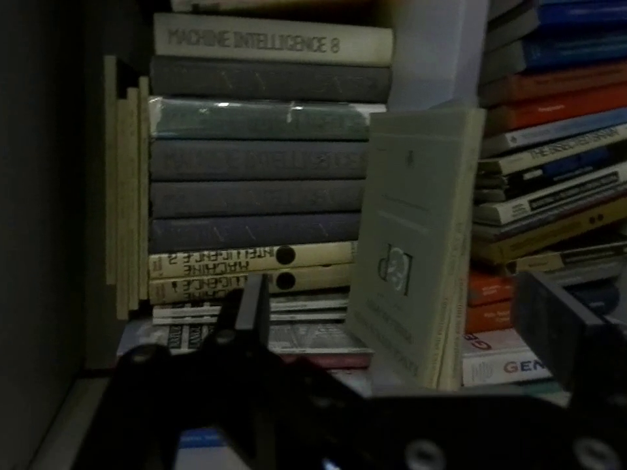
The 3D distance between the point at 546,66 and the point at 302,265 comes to 15.0 inches.
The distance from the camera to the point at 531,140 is 22.2 inches.
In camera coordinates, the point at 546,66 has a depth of 21.5 inches.
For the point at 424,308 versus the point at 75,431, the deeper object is the point at 75,431.
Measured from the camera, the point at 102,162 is 23.4 inches away.
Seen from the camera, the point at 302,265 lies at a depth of 20.7 inches.
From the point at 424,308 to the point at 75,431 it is 16.5 inches.
